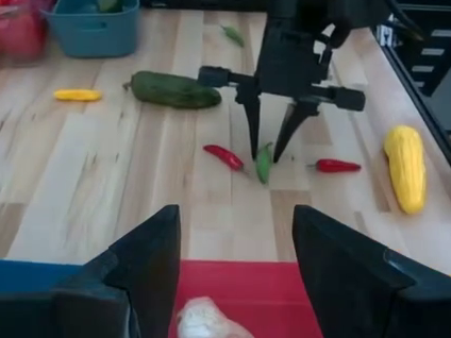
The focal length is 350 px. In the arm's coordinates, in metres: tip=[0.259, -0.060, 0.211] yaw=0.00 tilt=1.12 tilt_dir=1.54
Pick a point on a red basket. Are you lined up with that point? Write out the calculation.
Red basket: pixel (233, 308)
Where the gripper would land if it went straight down: below the image
Gap right in the image ≈ 0.026 m
Gap up in the image ≈ 0.054 m
Image right, in the arm's axes = (cos(yaw), sin(yaw)) = (cos(0.00), sin(0.00)) = (1.000, 0.000)
Image up, in the arm's axes = (-sin(yaw), cos(yaw)) = (0.000, 1.000)
Move = gap right × image right + gap up × image up = 0.026 × (1.000, 0.000) + 0.054 × (0.000, 1.000) = (0.026, 0.054) m
Goal = tip + move = (0.259, -0.060) + (0.026, 0.054) = (0.285, -0.006) m
Length of the move = √(0.026² + 0.054²) = 0.060 m
Lined up (within 0.02 m)? 0.060 ≥ 0.02, so no
